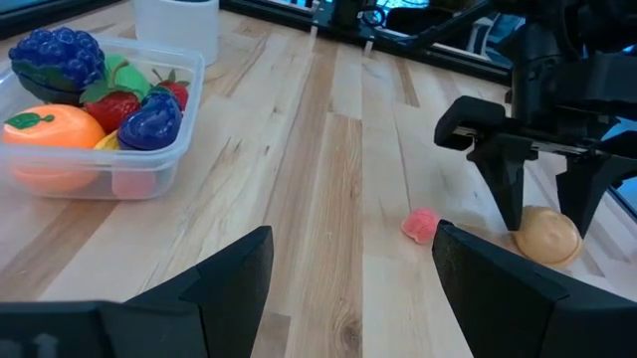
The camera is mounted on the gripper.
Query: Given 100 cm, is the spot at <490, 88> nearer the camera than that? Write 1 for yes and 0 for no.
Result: 1
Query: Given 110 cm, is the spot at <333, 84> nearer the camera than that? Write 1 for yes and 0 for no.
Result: 1
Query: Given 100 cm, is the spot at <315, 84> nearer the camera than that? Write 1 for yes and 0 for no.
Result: 1
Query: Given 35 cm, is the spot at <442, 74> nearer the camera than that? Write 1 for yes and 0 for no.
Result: 0
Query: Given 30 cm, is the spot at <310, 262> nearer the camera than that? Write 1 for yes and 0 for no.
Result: 1
